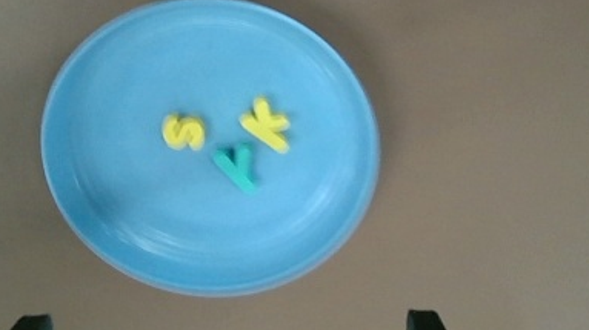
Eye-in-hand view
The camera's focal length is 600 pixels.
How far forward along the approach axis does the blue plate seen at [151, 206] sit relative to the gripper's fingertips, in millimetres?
Something like 218 mm.
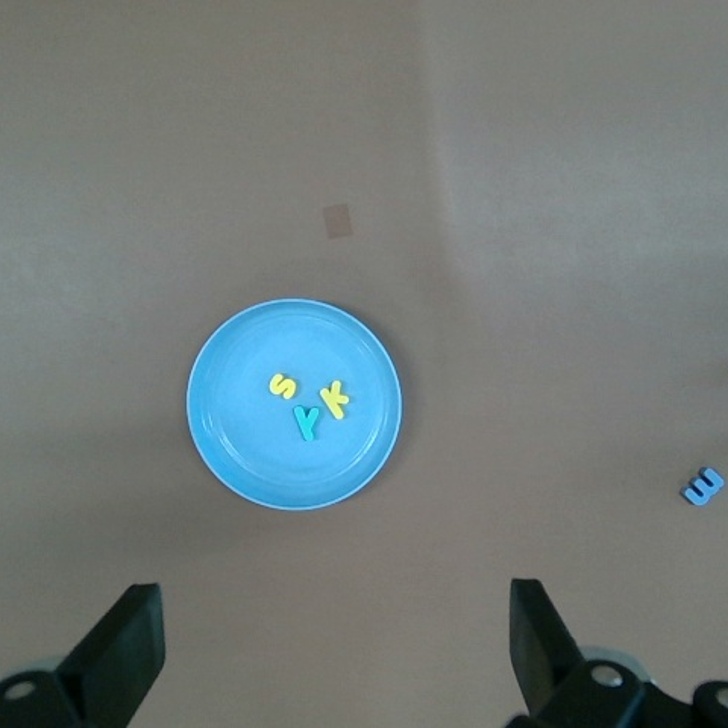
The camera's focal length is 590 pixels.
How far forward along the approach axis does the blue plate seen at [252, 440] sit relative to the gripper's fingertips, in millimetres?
Something like 395 mm.
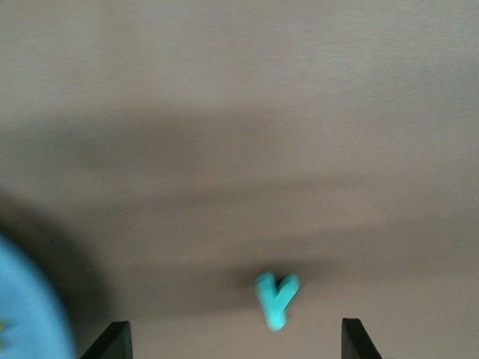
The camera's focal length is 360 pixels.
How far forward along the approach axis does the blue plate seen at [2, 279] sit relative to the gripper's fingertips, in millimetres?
Something like 35 mm.
